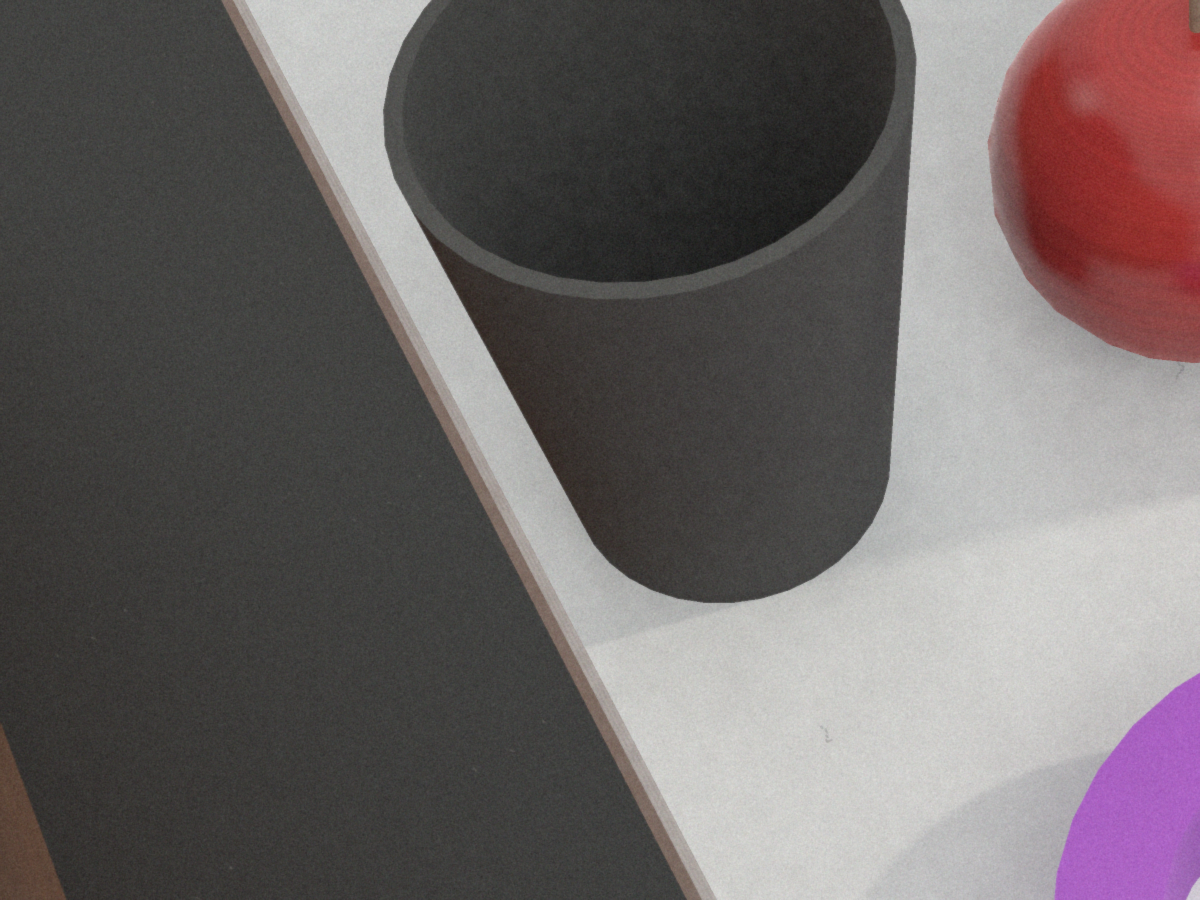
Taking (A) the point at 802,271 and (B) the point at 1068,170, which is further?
(B) the point at 1068,170

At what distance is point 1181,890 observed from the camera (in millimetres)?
473

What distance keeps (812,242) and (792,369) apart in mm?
31

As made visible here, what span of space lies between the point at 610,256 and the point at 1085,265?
0.08 metres

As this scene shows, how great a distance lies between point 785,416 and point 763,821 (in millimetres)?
72

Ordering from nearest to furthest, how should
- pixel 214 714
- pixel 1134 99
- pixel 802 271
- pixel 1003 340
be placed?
pixel 802 271 < pixel 1134 99 < pixel 1003 340 < pixel 214 714

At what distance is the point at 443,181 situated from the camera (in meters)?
0.48

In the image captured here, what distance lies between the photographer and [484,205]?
494 millimetres

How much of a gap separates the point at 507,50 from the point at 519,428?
8.9cm

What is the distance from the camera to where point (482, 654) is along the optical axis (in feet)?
5.13

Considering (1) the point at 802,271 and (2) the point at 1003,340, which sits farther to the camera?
(2) the point at 1003,340

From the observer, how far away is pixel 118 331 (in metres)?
1.73

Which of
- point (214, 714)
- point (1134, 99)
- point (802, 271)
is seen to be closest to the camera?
point (802, 271)

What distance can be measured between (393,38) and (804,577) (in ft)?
0.52

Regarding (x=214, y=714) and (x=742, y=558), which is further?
(x=214, y=714)

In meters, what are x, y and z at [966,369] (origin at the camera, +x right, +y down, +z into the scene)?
(0.066, -0.014, 0.544)

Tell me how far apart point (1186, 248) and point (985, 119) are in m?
0.09

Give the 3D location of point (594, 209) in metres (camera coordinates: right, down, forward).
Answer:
(-0.001, -0.041, 0.520)

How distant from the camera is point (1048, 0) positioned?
59.1 centimetres

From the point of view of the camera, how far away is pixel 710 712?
512 millimetres

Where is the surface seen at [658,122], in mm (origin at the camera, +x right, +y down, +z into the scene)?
(10, -55, 512)

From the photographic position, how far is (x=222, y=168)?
1784 mm

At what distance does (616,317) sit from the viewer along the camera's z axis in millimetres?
439
